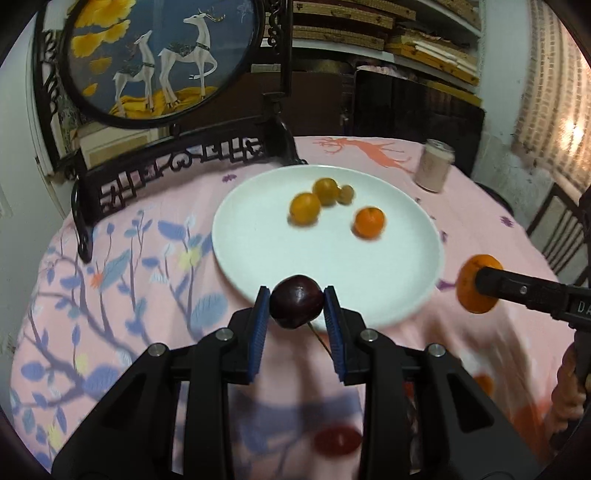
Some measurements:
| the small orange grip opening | 0.04 m |
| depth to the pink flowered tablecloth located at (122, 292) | 0.19 m |
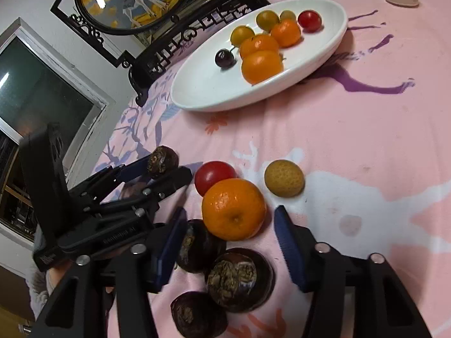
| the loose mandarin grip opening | 0.04 m |
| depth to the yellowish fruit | 0.11 m |
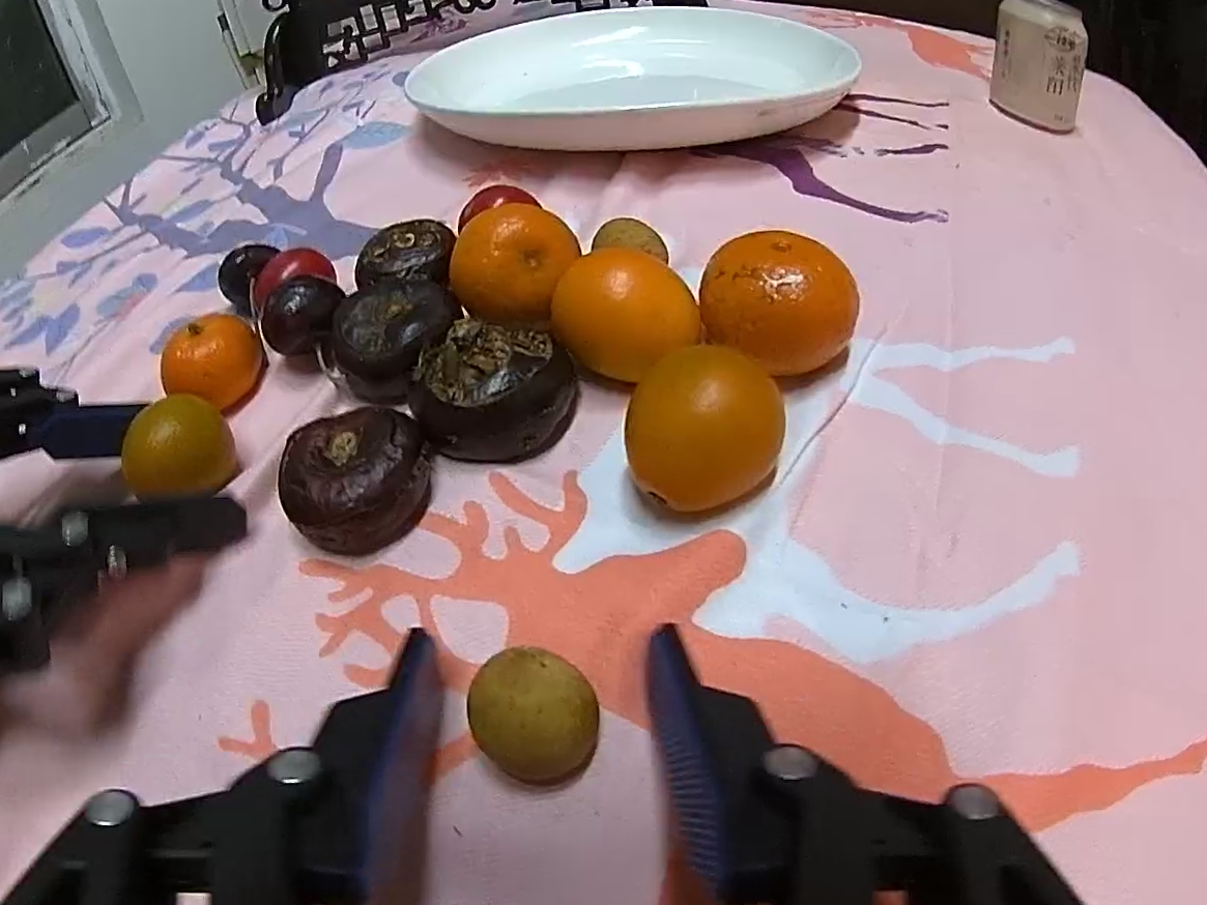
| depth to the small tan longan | 0.10 m |
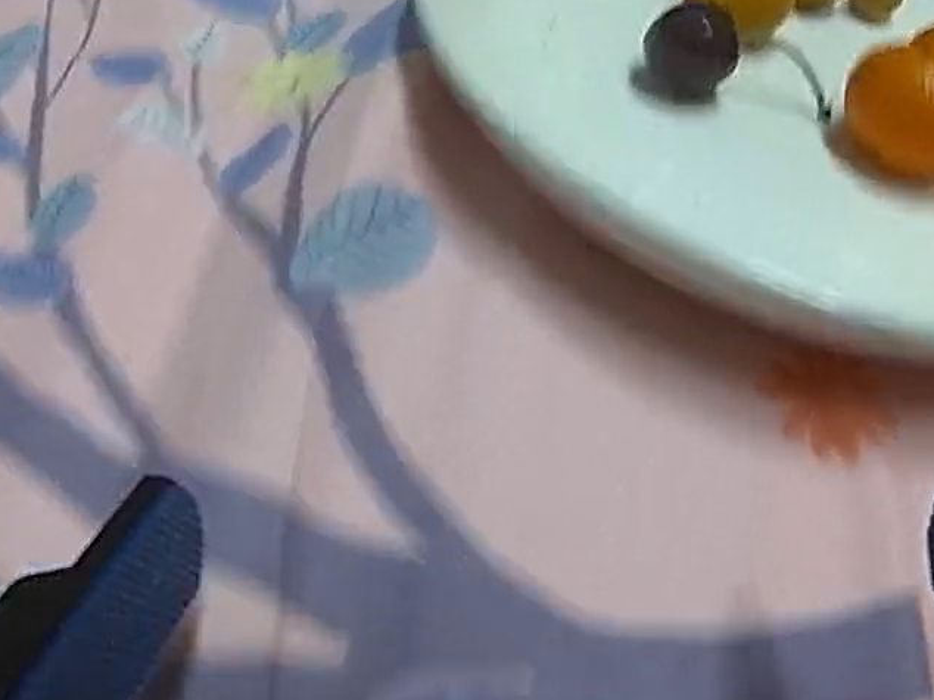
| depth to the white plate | 0.27 m |
